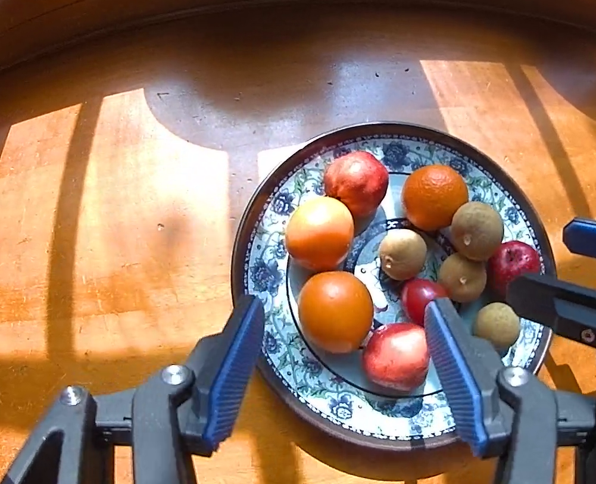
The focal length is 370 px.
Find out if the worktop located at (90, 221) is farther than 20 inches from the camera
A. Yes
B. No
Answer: B.
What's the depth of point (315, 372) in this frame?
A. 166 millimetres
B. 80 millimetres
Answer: A.
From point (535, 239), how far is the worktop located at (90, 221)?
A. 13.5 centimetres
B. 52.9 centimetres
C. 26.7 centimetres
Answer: C.
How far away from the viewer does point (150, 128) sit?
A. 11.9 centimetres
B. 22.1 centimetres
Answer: B.
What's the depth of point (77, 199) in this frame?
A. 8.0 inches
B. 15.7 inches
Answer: A.
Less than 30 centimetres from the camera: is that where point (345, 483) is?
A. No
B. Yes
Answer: B.
